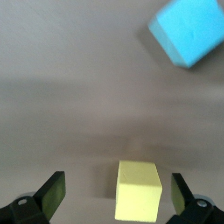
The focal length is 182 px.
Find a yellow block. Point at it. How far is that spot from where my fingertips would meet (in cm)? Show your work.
Where the fingertips would meet: pixel (118, 182), depth ≈ 16.4 cm
Yellow block: pixel (137, 190), depth ≈ 24.1 cm
Forward = object depth − fingertip depth = 24.1 − 16.4 = 7.7 cm
Right of the fingertips ≈ 2.1 cm
Down from the fingertips ≈ 4.0 cm
Straight-line distance = √(forward² + right² + down²) = √(7.7² + 2.1² + 4.0²) = 8.9 cm
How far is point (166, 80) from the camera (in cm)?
25.9
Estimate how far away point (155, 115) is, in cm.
27.3
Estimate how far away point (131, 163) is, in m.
0.291
